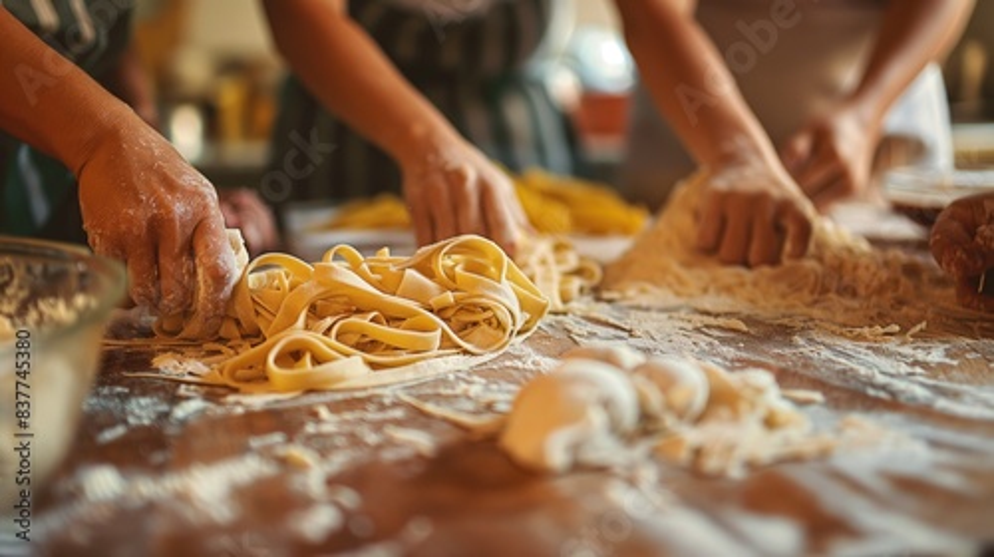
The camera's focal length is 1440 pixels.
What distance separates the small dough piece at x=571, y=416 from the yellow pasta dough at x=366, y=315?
around 0.221 m
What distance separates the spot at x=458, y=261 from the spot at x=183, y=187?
around 0.192 m
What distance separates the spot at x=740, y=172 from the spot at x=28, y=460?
around 0.609 m
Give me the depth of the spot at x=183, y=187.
around 0.865 m
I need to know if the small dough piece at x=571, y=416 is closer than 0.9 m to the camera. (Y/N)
Y
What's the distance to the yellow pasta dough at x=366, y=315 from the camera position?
around 0.885 m
